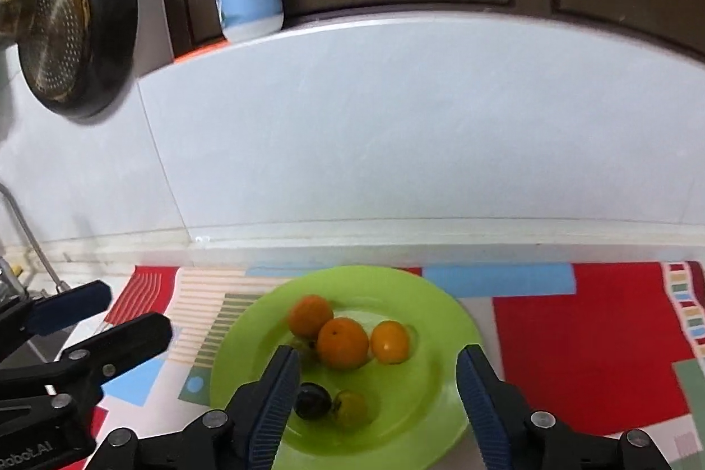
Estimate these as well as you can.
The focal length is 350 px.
### From this photo, how wide is the orange?
Best guess: 41 mm.

### whats closer to the camera the orange or the green plate
It looks like the green plate is nearer.

### What is the direct line distance between the green plate @ (x=430, y=440) and the orange @ (x=343, y=342)?
It's about 96 mm.

### I'd like the distance from the camera to the cloth.
Depth: 250 mm.

